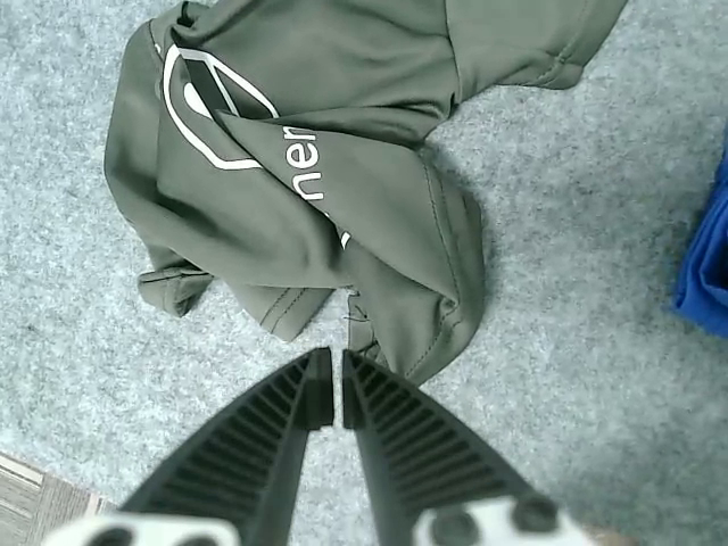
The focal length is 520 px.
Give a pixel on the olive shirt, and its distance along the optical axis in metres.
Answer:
[320,193], 0.187 metres

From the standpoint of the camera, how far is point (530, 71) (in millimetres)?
200

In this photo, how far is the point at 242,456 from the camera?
0.294 ft

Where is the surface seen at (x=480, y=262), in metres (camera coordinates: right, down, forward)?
(0.049, -0.002, 0.202)

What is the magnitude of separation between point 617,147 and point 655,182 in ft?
0.069

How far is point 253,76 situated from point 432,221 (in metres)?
0.092

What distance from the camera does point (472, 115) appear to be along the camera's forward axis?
0.209 meters

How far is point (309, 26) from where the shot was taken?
20.2 centimetres

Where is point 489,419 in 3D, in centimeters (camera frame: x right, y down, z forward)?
(5.8, 6.4, 22.1)

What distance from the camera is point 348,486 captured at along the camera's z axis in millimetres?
221

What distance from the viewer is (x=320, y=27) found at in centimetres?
20.2

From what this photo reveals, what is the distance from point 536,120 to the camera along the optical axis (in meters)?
0.208

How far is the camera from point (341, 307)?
0.713 ft

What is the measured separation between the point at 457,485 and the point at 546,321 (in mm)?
149

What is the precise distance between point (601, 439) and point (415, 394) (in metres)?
0.151
